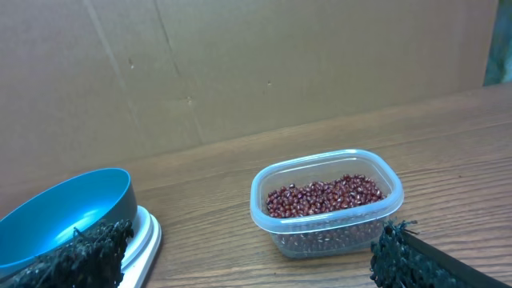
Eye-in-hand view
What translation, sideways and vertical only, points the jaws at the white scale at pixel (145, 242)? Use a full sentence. The horizontal and vertical correction to target the white scale is 14.3cm left and 18.8cm down.
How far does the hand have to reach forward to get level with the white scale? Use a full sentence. Ignoring sideways offset, the white scale is ahead of the fingertips along the approach axis by 18.0cm.
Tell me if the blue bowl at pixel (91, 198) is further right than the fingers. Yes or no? No.
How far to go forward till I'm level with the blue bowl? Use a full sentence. The approach depth from the fingertips to the blue bowl is about 25.2cm.
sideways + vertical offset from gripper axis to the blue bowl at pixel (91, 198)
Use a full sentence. To center the blue bowl at pixel (91, 198) on the tool axis, the gripper moves 25.2cm left and 17.2cm down.
